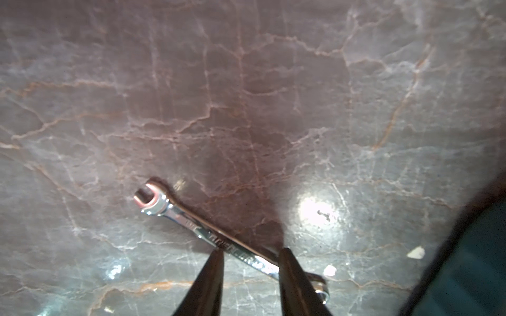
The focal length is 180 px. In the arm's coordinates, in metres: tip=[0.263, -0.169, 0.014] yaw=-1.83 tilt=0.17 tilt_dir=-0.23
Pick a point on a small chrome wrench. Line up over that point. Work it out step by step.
Small chrome wrench: pixel (191, 221)
Going straight down, the gripper lands at: (251, 249)
Offset right in the picture ~ -0.032 m
Offset up in the picture ~ 0.016 m
Picture right, in the arm's axes = (cos(yaw), sin(yaw)) = (cos(-1.83), sin(-1.83)) = (-0.256, -0.967)
Picture up, in the arm's axes = (-sin(yaw), cos(yaw)) = (0.967, -0.256)
Move = offset right * picture right + offset up * picture up = -0.032 * (-0.256, -0.967) + 0.016 * (0.967, -0.256) = (0.024, 0.027) m
Goal = tip + move = (0.263, -0.169) + (0.024, 0.027) = (0.287, -0.142) m
Distance to move = sqrt(0.024**2 + 0.027**2) = 0.036 m
Lined up to begin with (within 0.02 m)? 0.036 >= 0.02, so no
